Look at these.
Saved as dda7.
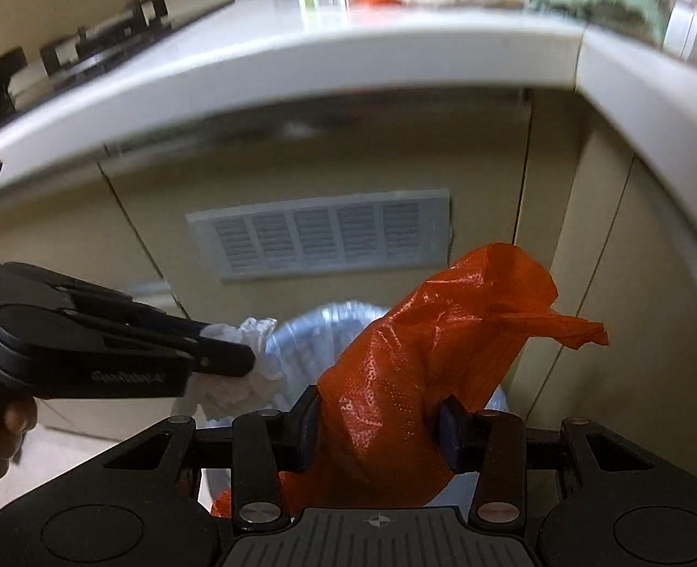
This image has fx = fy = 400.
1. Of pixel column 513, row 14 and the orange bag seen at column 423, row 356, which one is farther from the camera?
pixel column 513, row 14
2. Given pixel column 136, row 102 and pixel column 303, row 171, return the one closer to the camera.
pixel column 136, row 102
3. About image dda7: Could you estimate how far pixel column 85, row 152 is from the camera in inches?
approximately 10.8 inches
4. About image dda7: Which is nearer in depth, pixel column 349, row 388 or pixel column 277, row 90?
pixel column 349, row 388
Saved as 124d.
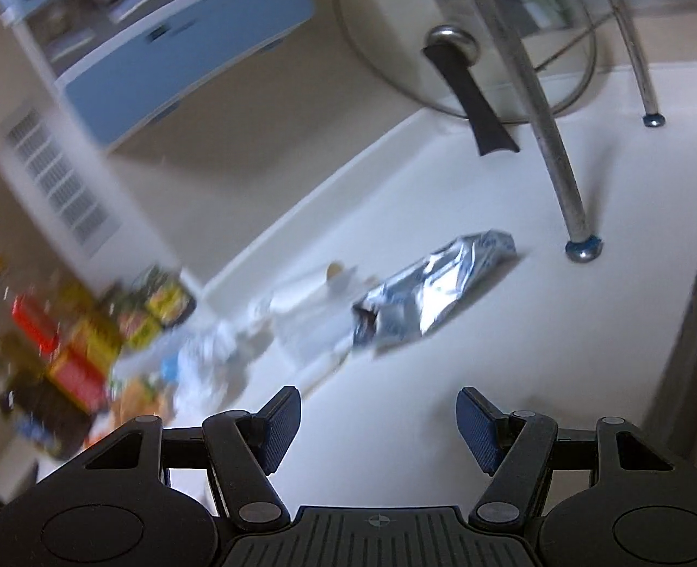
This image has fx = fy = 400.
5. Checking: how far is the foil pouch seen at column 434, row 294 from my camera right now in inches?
approximately 11.2 inches
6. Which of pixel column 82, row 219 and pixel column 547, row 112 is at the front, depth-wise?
pixel column 547, row 112
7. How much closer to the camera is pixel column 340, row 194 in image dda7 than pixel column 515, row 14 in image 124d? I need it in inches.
4.4 inches
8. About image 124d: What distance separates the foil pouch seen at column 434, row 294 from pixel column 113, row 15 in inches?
approximately 17.8 inches
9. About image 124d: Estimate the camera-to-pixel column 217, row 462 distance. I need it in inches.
approximately 2.8 inches
